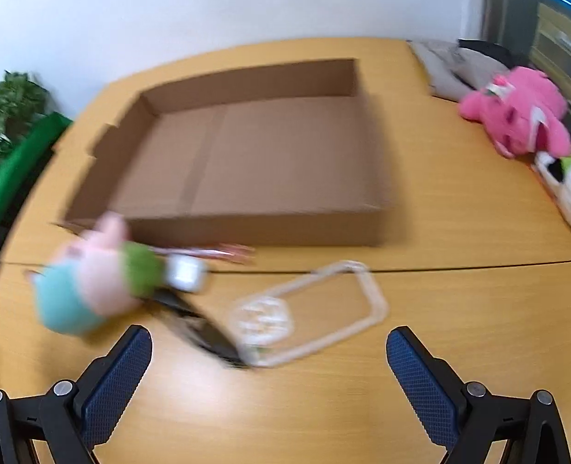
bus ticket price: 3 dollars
Question: Depth to the empty cardboard box near (264, 157), please. Answer in a sentence.
Answer: The estimated depth of the empty cardboard box near (264, 157) from the camera is 42.0 centimetres.

Question: how far is pixel (461, 165) from the spot near (188, 275) in real life
Answer in a sentence.
Answer: The estimated distance from pixel (461, 165) to the spot near (188, 275) is 41.9 centimetres.

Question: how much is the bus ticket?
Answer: 3 dollars

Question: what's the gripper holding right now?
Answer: nothing

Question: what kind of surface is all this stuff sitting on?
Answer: a light wooden table

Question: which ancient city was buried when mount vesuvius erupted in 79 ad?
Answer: pompeii was buried by the eruption of mount vesuvius.

Question: So how far away from us is pixel (162, 459) in this picture? Tell me briefly.
Answer: Measured from the camera, pixel (162, 459) is 20.5 centimetres away.

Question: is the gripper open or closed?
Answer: open

